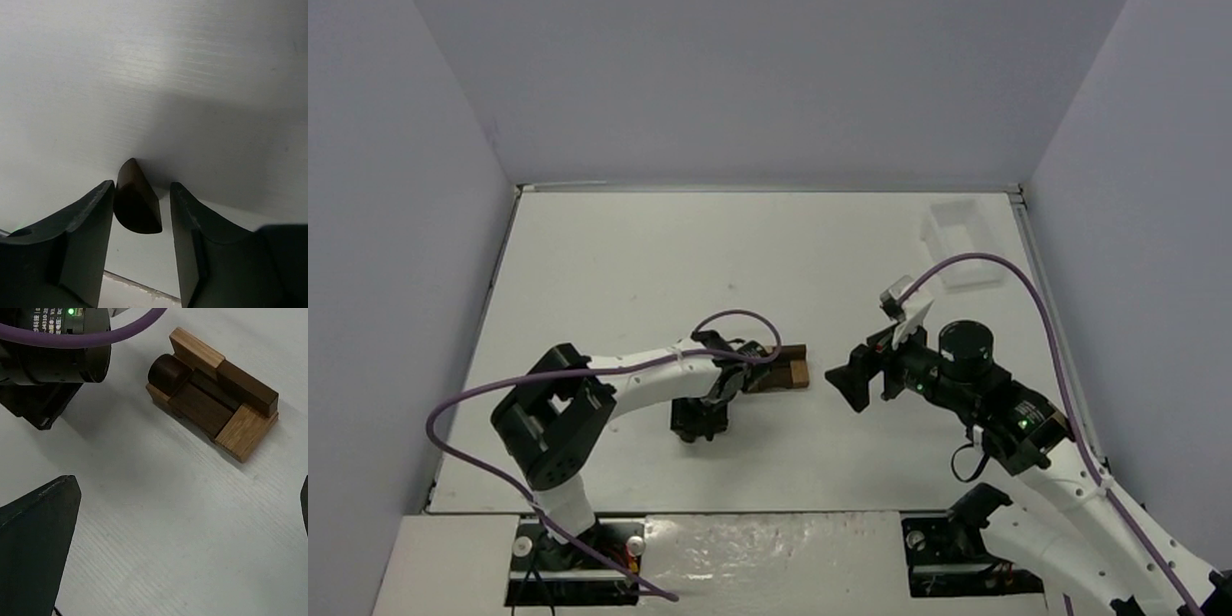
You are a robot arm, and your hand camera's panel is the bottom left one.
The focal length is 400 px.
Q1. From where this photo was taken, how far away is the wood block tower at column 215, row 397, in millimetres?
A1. About 369mm.

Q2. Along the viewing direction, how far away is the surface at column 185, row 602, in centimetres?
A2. About 35.5cm.

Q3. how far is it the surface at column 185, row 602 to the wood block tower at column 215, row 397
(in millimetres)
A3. About 187mm.

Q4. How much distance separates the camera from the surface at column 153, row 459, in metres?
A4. About 0.399m.

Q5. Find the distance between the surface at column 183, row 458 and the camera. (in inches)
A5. About 15.4in.

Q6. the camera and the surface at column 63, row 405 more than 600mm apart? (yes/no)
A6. No.

